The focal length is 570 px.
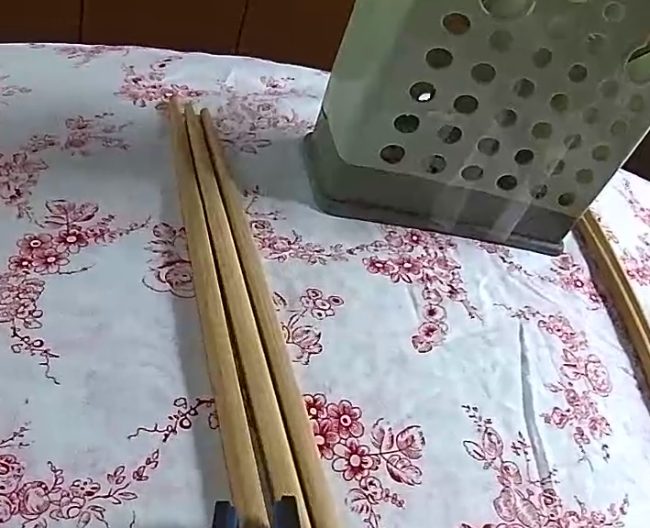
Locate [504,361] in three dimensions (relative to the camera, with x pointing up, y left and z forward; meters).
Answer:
(-0.032, -0.064, 0.191)

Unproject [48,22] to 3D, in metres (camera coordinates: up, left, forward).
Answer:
(0.590, 0.605, 1.115)

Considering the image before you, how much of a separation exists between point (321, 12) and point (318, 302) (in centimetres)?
124.6

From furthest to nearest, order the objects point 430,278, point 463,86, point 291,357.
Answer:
1. point 430,278
2. point 463,86
3. point 291,357

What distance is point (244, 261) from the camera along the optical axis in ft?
0.58

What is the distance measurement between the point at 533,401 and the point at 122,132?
0.612ft

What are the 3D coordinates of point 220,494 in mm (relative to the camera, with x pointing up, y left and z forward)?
(-54, 24, 124)

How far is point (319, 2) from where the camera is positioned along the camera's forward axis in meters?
1.24

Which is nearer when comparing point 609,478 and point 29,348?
point 29,348

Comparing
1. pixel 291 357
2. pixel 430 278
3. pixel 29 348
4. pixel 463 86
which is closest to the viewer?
pixel 29 348

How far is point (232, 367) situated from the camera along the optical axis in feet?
0.49

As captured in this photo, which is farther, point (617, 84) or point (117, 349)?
point (617, 84)

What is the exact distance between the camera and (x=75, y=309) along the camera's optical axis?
0.15m

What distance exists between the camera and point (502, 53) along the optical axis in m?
0.18

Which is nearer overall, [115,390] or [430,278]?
[115,390]

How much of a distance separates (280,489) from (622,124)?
0.635 feet

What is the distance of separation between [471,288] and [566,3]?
0.373ft

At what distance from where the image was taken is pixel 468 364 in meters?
0.18

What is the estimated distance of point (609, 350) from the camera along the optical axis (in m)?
0.22

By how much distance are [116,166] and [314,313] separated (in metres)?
0.09

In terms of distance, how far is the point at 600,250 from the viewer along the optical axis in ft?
0.89

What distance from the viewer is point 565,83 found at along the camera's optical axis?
0.623 ft

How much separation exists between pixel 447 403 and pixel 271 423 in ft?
0.20
